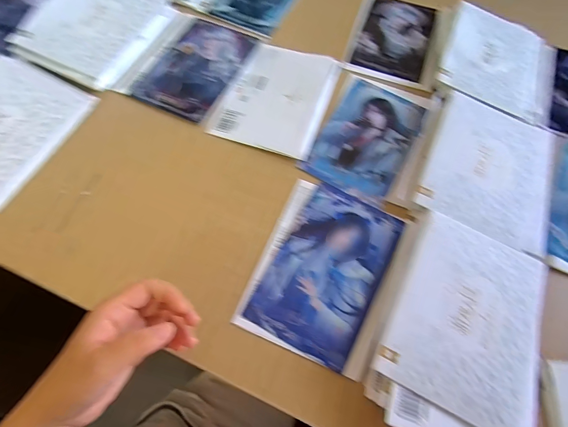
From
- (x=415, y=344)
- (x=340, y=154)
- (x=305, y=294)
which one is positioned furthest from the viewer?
(x=340, y=154)

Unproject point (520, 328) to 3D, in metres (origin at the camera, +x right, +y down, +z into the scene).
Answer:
(0.222, 0.108, 0.310)

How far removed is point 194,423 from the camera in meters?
0.417

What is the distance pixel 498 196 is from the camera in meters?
0.375

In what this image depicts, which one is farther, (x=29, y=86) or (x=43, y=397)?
(x=29, y=86)

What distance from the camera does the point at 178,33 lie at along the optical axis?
483 millimetres

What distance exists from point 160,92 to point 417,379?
434 mm

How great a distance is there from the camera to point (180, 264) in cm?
33.6

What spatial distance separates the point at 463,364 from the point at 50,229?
0.422 meters

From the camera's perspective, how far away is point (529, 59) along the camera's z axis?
0.490 metres

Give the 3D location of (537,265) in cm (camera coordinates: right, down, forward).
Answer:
(25.9, 5.4, 33.9)

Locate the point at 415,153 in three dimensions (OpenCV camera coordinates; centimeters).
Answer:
(15.8, -7.2, 39.8)

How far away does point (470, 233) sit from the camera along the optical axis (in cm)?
34.6

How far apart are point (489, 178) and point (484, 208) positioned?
4.4cm

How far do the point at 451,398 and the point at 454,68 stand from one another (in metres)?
0.401

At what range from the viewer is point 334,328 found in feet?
1.035

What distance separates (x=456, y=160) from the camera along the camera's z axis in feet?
1.251

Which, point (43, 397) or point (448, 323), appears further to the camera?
point (448, 323)

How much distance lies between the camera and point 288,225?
361mm

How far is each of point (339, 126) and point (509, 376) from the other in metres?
0.313

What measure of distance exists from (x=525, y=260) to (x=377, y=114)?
23.8 cm

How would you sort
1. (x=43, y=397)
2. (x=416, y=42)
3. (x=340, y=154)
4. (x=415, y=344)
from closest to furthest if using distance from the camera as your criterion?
(x=43, y=397)
(x=415, y=344)
(x=340, y=154)
(x=416, y=42)

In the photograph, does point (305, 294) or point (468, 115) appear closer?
point (305, 294)
